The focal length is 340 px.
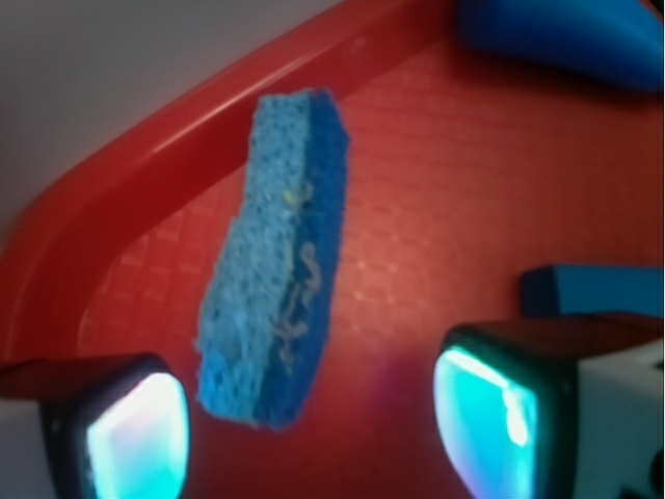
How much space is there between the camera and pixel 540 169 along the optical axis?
106 mm

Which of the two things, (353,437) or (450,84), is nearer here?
(353,437)

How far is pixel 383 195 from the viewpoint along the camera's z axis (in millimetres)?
103

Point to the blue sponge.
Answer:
(274, 264)

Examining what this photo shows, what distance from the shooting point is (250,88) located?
3.88 inches

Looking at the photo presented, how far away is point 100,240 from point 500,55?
14.4 cm

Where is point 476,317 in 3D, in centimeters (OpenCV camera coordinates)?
(4.6, 1.8, 9.6)

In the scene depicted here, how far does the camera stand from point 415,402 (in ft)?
0.299

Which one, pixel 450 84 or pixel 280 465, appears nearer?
pixel 280 465

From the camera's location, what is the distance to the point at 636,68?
9.5 cm

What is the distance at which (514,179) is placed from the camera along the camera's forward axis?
0.105 meters

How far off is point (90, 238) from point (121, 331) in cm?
2.8

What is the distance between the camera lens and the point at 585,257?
100mm

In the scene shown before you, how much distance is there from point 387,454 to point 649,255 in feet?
0.343

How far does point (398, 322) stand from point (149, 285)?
2.82 inches

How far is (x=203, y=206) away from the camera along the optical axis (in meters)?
0.102

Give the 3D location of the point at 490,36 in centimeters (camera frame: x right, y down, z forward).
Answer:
(5.2, -6.5, 9.6)
